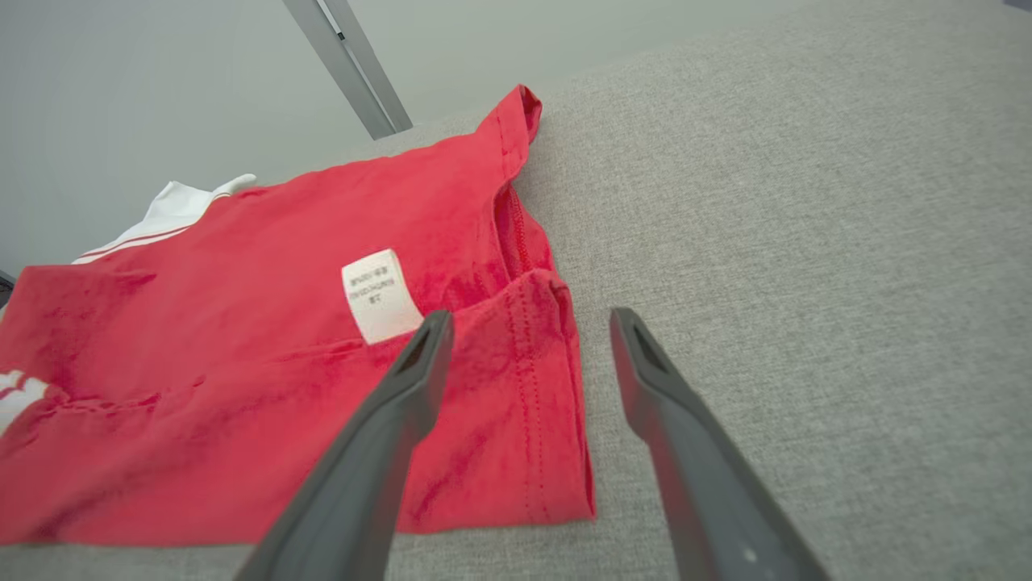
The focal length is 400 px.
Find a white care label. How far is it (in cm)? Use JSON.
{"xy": [384, 311], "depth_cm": 15.0}
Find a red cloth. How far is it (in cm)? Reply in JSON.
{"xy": [188, 337], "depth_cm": 21.4}
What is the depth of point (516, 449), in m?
0.13
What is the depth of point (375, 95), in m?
0.62
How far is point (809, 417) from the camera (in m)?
0.12
